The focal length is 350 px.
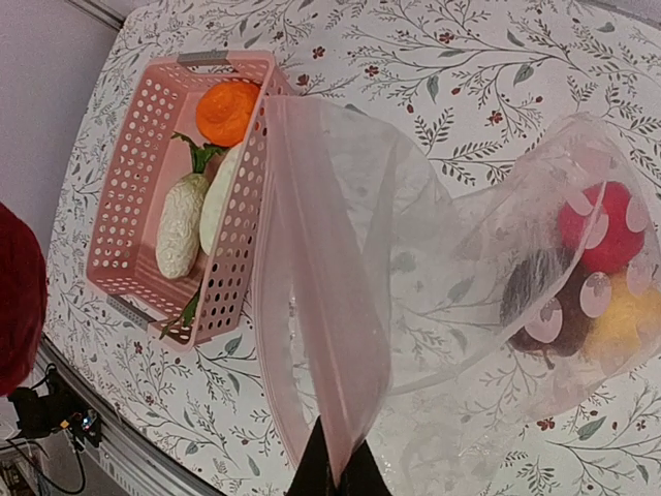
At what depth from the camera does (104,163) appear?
0.496m

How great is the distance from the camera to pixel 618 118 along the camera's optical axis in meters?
0.251

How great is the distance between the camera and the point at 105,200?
37.0cm

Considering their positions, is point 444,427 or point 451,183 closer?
point 444,427

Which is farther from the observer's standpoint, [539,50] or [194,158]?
[194,158]

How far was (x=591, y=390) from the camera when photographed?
240mm

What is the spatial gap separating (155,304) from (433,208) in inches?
12.41

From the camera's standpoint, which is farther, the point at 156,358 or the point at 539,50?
the point at 156,358

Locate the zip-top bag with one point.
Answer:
[341, 258]

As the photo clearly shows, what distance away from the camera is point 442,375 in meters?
0.275

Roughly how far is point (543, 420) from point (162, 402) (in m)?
0.456

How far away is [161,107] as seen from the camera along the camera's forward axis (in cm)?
40.3

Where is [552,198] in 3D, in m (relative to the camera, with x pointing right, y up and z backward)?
(0.183, 0.040, -0.253)

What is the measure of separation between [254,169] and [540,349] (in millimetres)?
298

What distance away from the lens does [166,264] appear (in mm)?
365

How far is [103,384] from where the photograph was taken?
46.2cm

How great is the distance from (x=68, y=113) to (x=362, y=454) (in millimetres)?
804

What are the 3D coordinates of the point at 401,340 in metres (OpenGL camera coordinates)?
(0.058, -0.078, -0.284)
